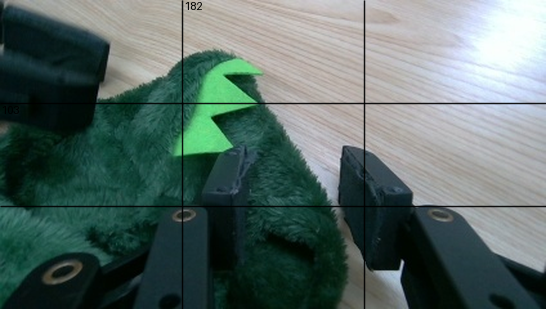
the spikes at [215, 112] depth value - 9.2 centimeters
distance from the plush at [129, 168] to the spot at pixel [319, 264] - 7.0 centimeters
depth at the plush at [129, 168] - 9.7 centimeters
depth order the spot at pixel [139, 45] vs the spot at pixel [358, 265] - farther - the spot at pixel [139, 45]
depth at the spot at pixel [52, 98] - 9.4 centimeters
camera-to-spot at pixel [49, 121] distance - 8.8 centimeters
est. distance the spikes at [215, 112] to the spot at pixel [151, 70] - 8.2 centimeters
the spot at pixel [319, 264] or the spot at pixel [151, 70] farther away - the spot at pixel [151, 70]
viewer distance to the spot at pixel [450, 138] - 11.5 centimeters
